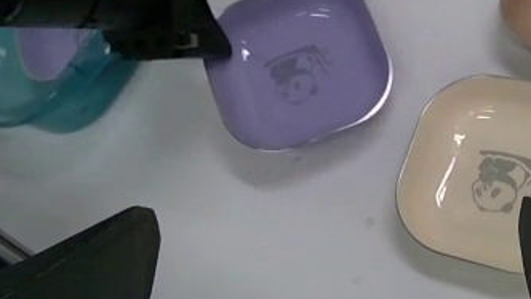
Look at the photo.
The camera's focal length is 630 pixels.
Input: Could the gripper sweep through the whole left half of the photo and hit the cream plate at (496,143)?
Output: no
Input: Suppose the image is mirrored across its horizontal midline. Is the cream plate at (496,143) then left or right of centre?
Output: right
